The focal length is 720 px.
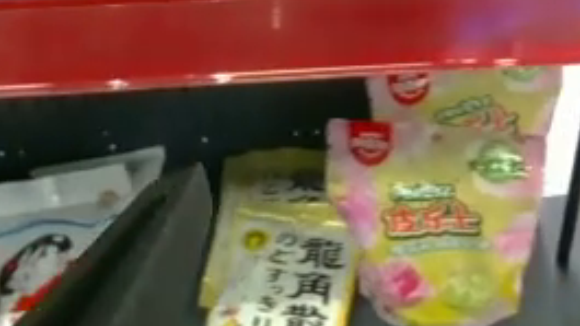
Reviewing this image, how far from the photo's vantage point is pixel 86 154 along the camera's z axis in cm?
84.3

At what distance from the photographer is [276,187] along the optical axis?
76.4cm

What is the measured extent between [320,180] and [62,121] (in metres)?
0.275

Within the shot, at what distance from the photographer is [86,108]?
794 millimetres

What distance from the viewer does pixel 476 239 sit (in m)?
0.562

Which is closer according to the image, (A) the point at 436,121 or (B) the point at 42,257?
(A) the point at 436,121

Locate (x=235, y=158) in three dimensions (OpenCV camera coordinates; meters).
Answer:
(-0.055, -0.003, 0.816)

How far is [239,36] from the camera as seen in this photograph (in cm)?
31.4

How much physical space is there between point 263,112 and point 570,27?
51.3cm

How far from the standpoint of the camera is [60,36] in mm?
326

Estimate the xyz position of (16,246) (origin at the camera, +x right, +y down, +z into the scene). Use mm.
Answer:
(-248, 80, 727)

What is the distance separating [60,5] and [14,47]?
0.093ft

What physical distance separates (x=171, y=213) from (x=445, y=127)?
0.469m

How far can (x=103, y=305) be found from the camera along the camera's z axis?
95mm

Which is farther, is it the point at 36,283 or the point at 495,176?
the point at 36,283

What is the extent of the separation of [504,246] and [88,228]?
15.58 inches

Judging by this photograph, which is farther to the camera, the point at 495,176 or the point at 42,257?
the point at 42,257

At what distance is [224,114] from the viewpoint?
0.791 meters

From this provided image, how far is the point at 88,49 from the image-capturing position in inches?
12.86

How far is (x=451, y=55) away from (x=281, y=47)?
0.072m

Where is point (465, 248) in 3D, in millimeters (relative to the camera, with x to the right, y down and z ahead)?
(144, 70, 571)
